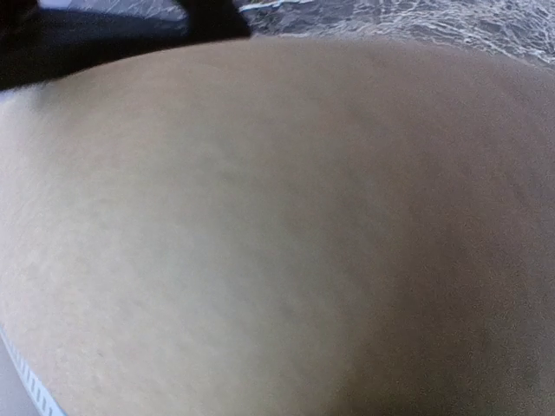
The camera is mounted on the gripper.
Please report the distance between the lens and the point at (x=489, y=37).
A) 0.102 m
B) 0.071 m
A) 0.102 m
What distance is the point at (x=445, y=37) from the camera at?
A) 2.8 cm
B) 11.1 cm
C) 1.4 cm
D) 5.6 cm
B) 11.1 cm
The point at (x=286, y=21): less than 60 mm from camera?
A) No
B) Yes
A) No
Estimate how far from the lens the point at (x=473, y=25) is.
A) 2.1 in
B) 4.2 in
B) 4.2 in
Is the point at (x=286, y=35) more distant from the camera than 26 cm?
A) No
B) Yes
A) No
